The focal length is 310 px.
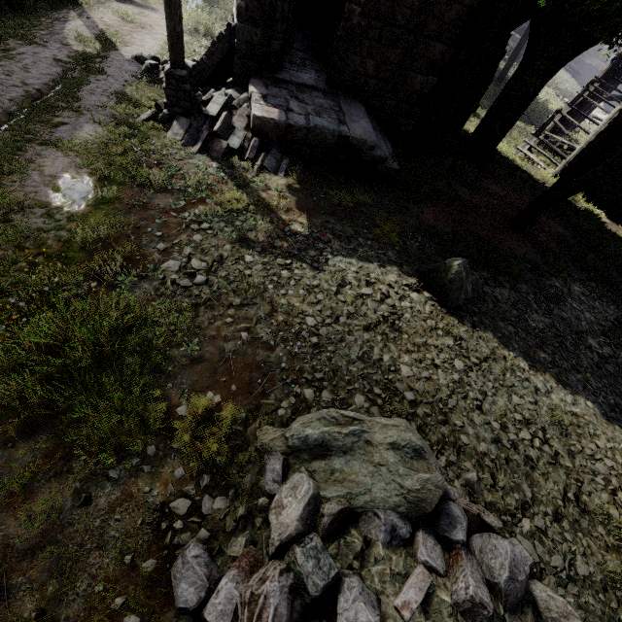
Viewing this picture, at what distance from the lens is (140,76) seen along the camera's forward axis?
9039 millimetres

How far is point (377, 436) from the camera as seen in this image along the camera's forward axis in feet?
11.8

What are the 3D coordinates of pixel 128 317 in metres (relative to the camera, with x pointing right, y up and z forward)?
(-2.43, -0.08, 4.14)

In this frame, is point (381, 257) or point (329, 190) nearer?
point (381, 257)

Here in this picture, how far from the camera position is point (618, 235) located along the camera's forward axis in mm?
12781

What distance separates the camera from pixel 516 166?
1440 centimetres

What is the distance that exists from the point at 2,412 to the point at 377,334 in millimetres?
5203

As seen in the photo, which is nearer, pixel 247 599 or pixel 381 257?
pixel 247 599

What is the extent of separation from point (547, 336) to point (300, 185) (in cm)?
702

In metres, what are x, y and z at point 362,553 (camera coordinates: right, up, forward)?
(0.54, -2.57, 3.30)

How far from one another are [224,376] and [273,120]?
6.70 m

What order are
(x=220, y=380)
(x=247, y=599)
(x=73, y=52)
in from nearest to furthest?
(x=247, y=599)
(x=220, y=380)
(x=73, y=52)

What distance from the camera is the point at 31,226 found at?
498 cm

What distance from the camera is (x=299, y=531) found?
3.17 m

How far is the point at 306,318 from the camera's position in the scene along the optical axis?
17.8 ft

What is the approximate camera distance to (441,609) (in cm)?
300

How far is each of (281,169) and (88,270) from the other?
17.1 feet

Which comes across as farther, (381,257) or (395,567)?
(381,257)

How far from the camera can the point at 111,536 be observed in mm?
3076

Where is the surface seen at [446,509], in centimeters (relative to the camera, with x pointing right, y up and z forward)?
(158, -232, 362)

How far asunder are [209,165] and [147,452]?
6.50 metres

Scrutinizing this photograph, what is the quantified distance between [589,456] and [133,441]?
730 cm

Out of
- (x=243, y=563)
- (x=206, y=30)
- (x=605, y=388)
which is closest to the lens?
(x=243, y=563)
